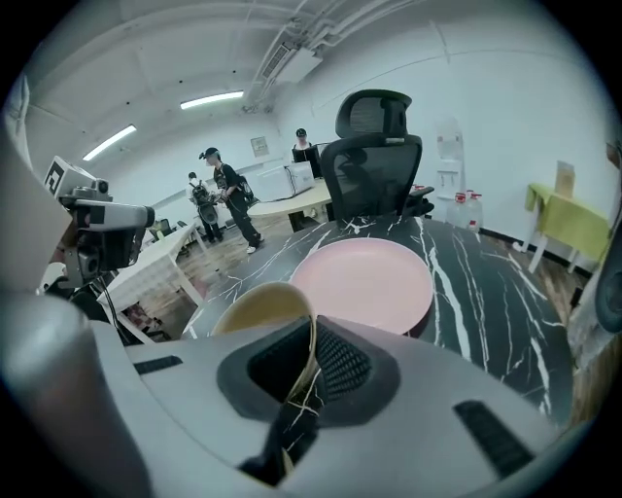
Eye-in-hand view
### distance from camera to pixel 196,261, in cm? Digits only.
250

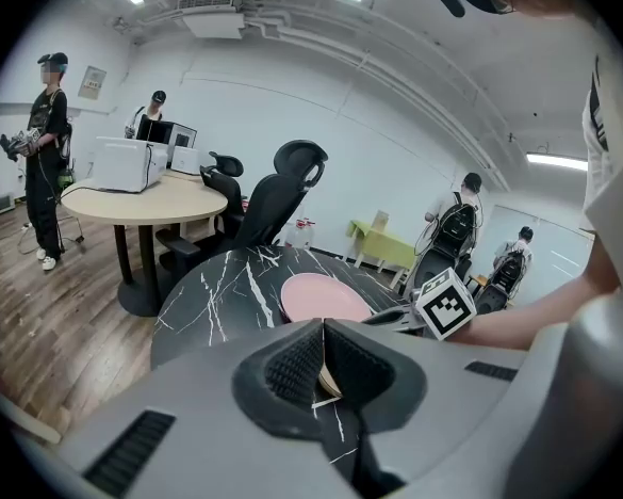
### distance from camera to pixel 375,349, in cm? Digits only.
6

